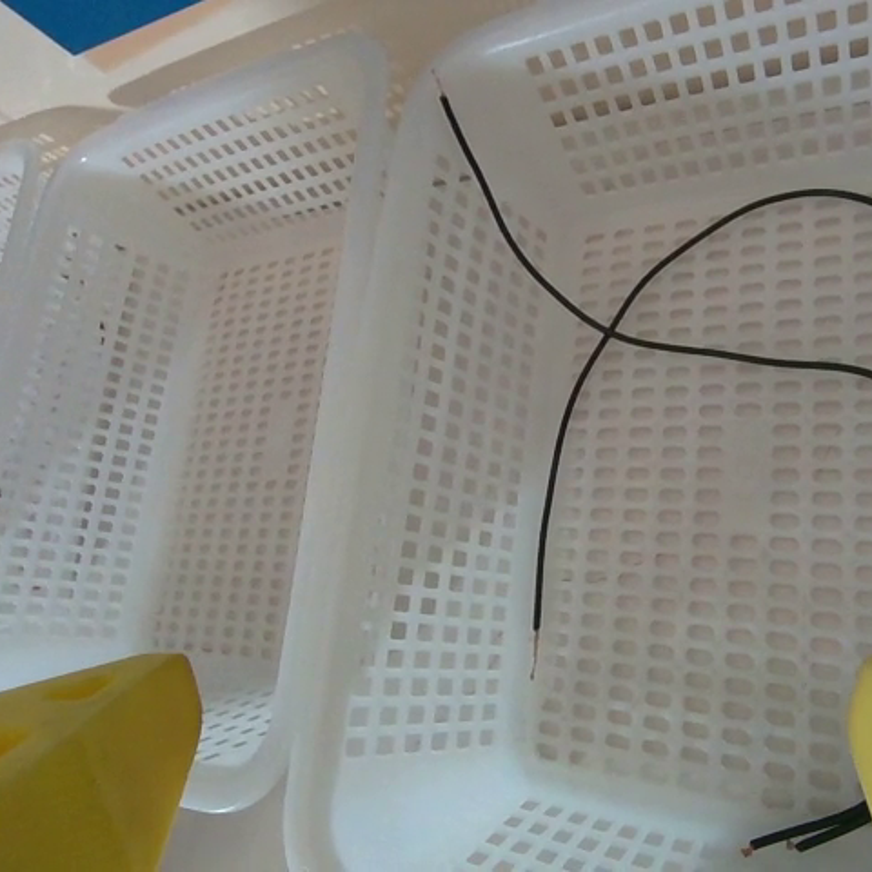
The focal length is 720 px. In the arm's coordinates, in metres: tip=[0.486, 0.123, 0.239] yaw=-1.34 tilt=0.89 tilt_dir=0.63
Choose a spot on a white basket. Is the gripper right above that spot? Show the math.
White basket: at (765, 527)
Spot straight below the gripper: (760, 682)
Gap right in the image ≈ 0.009 m
Gap up in the image ≈ 0.061 m
Image right, in the arm's axes = (cos(yaw), sin(yaw)) = (cos(-1.34), sin(-1.34)) = (0.229, -0.973)
Image up, in the arm's axes = (-sin(yaw), cos(yaw)) = (0.973, 0.229)
Move = gap right × image right + gap up × image up = 0.009 × (0.229, -0.973) + 0.061 × (0.973, 0.229) = (0.061, 0.005) m
Target = tip + move = (0.486, 0.123) + (0.061, 0.005) = (0.547, 0.128) m
Distance to move = √(0.061² + 0.005²) = 0.061 m
Lined up (within 0.02 m)? 0.061 ≥ 0.02, so no
